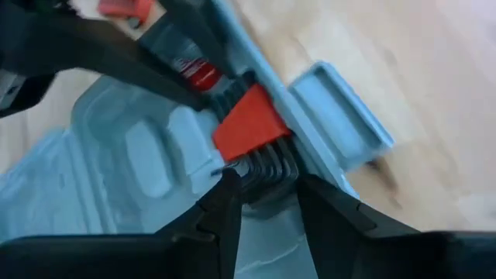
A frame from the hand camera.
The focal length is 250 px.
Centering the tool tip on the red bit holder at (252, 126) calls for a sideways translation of 9 mm to the left.
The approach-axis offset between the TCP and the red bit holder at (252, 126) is 18 mm.
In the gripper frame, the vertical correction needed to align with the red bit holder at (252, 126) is 20 mm up.
